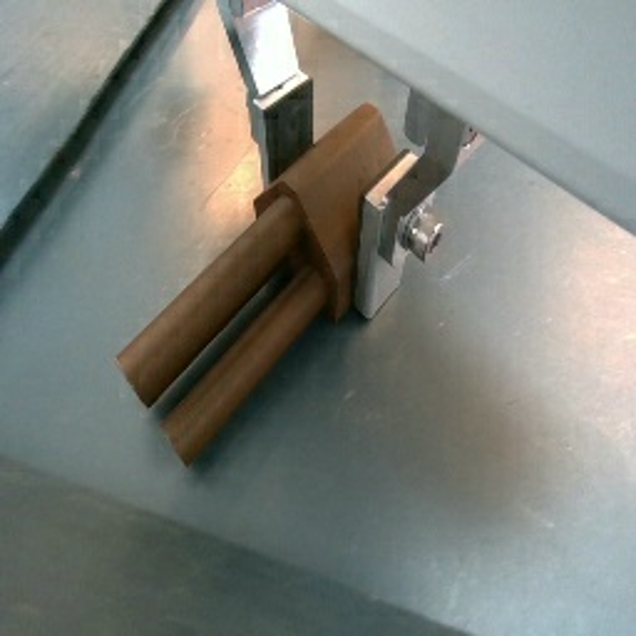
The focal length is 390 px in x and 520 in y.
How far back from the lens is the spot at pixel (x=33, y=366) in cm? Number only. 13.6
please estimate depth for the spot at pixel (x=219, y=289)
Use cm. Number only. 12.2
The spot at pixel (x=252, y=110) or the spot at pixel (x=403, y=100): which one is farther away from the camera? spot at pixel (x=403, y=100)
